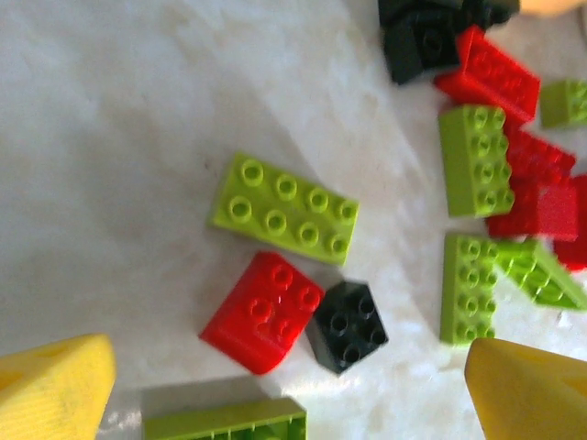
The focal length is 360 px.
Measured from the camera, the surface at (141, 30) is 155 mm away.
The distance from the camera to the surface at (77, 169) comes out to 142 mm.
The camera sees the surface at (121, 341) at a depth of 144 mm.
